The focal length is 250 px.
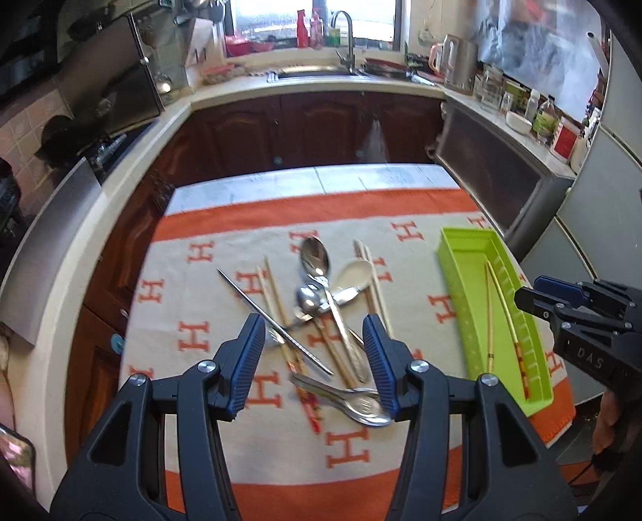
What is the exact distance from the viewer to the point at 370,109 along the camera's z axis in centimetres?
88.5

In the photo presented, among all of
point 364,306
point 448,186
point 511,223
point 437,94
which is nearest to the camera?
point 364,306

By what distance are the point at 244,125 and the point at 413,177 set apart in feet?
2.26

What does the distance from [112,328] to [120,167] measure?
1.183 feet

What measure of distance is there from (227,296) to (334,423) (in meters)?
0.21

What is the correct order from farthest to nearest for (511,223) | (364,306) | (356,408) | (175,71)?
(175,71) → (511,223) → (364,306) → (356,408)

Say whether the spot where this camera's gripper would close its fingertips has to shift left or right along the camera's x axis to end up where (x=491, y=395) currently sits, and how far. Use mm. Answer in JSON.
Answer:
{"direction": "right", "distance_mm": 56}

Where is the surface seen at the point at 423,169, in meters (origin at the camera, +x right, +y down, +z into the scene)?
(0.268, -0.201, 0.542)

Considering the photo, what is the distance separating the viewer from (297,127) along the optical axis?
0.91m

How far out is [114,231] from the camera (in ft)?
1.18

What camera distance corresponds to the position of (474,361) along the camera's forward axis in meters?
0.23

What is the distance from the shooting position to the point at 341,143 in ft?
3.25

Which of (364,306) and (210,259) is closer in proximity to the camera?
(364,306)

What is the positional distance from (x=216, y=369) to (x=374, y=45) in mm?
1691

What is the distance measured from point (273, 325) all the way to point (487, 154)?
92.3cm

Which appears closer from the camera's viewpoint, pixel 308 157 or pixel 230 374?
pixel 230 374

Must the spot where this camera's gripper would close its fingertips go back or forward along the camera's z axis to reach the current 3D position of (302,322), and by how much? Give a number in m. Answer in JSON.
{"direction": "forward", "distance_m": 0.167}

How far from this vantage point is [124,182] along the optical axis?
0.37 metres

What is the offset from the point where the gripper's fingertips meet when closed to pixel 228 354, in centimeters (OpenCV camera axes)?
(-3.3, 0.6, -4.4)

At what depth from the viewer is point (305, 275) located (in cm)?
34.5

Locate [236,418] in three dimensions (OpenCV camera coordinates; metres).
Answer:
(-0.087, 0.187, 0.218)

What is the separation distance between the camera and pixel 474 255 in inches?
14.21

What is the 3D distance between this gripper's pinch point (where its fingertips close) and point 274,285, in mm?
208

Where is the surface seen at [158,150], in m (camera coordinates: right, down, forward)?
(-0.414, -0.265, 0.517)

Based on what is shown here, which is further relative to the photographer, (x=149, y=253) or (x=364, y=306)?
(x=149, y=253)

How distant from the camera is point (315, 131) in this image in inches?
36.64

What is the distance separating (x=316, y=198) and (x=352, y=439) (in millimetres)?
392
